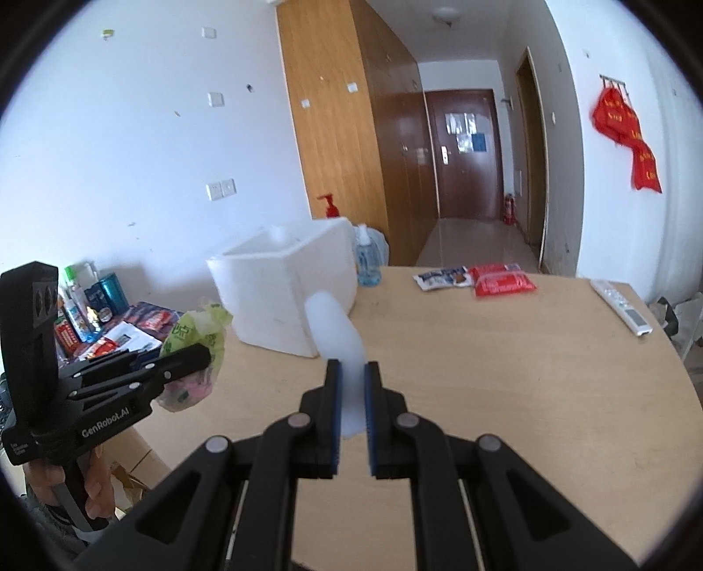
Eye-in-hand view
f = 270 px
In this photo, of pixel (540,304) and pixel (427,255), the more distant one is pixel (427,255).
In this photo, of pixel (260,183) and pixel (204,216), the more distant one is pixel (260,183).
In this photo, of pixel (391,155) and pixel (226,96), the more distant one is pixel (391,155).
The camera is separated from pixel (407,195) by 2.13 meters.
